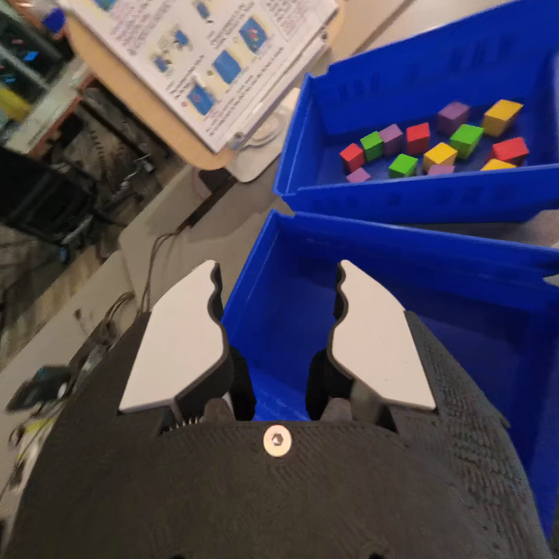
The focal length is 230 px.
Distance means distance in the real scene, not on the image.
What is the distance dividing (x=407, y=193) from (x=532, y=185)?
0.314 feet

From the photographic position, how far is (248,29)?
12.93 inches

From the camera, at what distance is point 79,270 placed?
6.943 ft

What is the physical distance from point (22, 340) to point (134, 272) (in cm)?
264.4

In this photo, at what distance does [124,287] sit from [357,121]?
2.021 ft

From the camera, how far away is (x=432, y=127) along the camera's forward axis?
0.345 metres

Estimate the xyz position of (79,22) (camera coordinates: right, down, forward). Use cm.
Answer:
(-23.9, -30.8, 28.0)

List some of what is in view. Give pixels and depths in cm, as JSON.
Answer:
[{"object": "empty blue bin", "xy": [423, 302], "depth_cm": 27.5}, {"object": "printed sheet", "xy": [211, 54], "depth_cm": 32.5}]

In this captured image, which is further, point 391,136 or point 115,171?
point 115,171

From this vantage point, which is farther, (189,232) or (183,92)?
(189,232)

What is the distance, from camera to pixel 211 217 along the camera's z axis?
1.600ft

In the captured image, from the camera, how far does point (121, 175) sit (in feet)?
7.646

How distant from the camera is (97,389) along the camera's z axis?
63 mm

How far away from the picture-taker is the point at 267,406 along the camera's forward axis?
0.847 ft

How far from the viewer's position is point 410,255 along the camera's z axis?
24.2 cm

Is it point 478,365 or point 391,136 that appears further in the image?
point 391,136

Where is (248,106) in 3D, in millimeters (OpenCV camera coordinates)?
(-47, -261, 355)

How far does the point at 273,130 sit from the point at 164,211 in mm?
315
